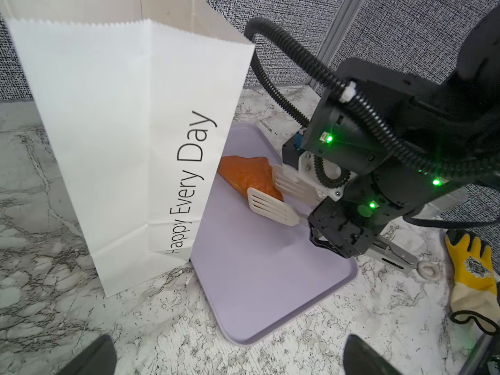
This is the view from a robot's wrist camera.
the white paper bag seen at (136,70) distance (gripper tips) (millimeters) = 125
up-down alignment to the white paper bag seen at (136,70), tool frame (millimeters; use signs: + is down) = -95
